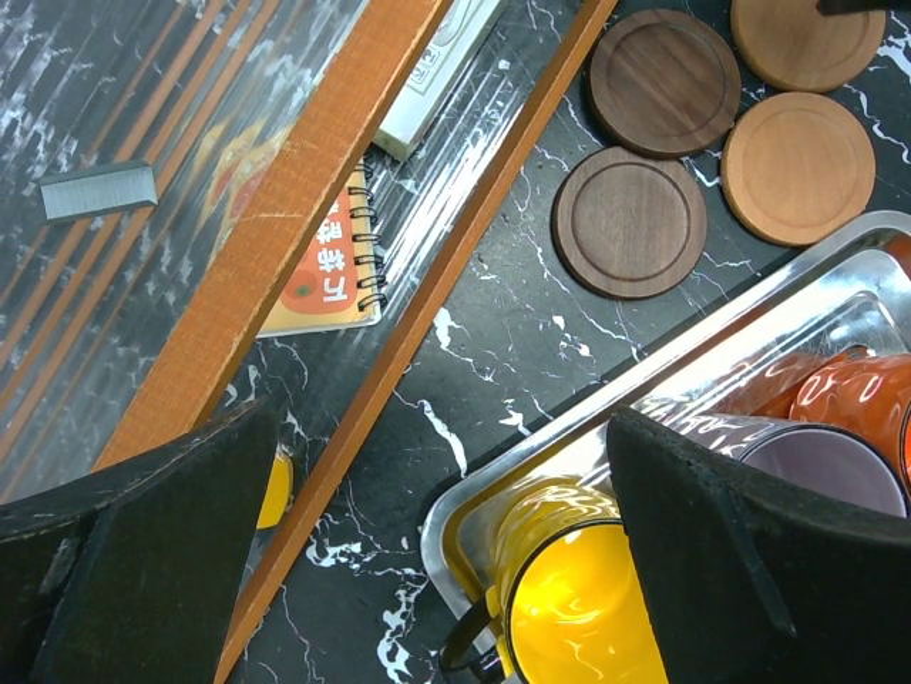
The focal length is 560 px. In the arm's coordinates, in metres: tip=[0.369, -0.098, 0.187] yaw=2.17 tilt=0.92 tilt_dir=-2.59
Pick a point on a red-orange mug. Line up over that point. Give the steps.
Red-orange mug: at (861, 398)
Spot straight below the gripper: (428, 392)
Offset right in the image: about 0.207 m
Offset up in the image: about -0.001 m
Image right, in the arm's axes = (cos(yaw), sin(yaw)) = (cos(2.17), sin(2.17)) = (-0.564, 0.826)
Image up, in the arm's axes = (-sin(yaw), cos(yaw)) = (-0.826, -0.564)
Move = offset right * image right + offset up * image up = 0.207 * (-0.564, 0.826) + (-0.001) * (-0.826, -0.564) = (-0.116, 0.172) m
Target = tip + move = (0.369, -0.098) + (-0.116, 0.172) = (0.253, 0.074) m
Length of the move = sqrt((-0.116)^2 + 0.172^2) = 0.207 m
Lined up to begin with (within 0.02 m)? 0.207 >= 0.02, so no
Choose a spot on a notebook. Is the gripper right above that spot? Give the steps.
Notebook: at (333, 291)
Spot straight below the gripper: (428, 392)
Offset right in the image: about -0.053 m
Offset up in the image: about 0.056 m
Image right, in the arm's axes = (cos(yaw), sin(yaw)) = (cos(2.17), sin(2.17)) = (-0.564, 0.826)
Image up, in the arm's axes = (-sin(yaw), cos(yaw)) = (-0.826, -0.564)
Move = offset right * image right + offset up * image up = -0.053 * (-0.564, 0.826) + 0.056 * (-0.826, -0.564) = (-0.016, -0.075) m
Target = tip + move = (0.369, -0.098) + (-0.016, -0.075) = (0.353, -0.173) m
Length of the move = sqrt((-0.016)^2 + (-0.075)^2) = 0.077 m
Lined up (within 0.02 m)? 0.077 >= 0.02, so no
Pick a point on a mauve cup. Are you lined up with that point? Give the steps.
Mauve cup: at (817, 456)
Spot straight below the gripper: (428, 392)
Offset right in the image: about 0.178 m
Offset up in the image: about -0.027 m
Image right, in the arm's axes = (cos(yaw), sin(yaw)) = (cos(2.17), sin(2.17)) = (-0.564, 0.826)
Image up, in the arm's axes = (-sin(yaw), cos(yaw)) = (-0.826, -0.564)
Move = offset right * image right + offset up * image up = 0.178 * (-0.564, 0.826) + (-0.027) * (-0.826, -0.564) = (-0.078, 0.162) m
Target = tip + move = (0.369, -0.098) + (-0.078, 0.162) = (0.291, 0.064) m
Length of the move = sqrt((-0.078)^2 + 0.162^2) = 0.180 m
Lined up (within 0.02 m)? 0.180 >= 0.02, so no
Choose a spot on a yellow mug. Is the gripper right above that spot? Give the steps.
Yellow mug: at (564, 599)
Spot straight below the gripper: (428, 392)
Offset right in the image: about 0.072 m
Offset up in the image: about -0.110 m
Image right, in the arm's axes = (cos(yaw), sin(yaw)) = (cos(2.17), sin(2.17)) = (-0.564, 0.826)
Image up, in the arm's axes = (-sin(yaw), cos(yaw)) = (-0.826, -0.564)
Move = offset right * image right + offset up * image up = 0.072 * (-0.564, 0.826) + (-0.110) * (-0.826, -0.564) = (0.050, 0.122) m
Target = tip + move = (0.369, -0.098) + (0.050, 0.122) = (0.419, 0.024) m
Length of the move = sqrt(0.050^2 + 0.122^2) = 0.132 m
Lined up (within 0.02 m)? 0.132 >= 0.02, so no
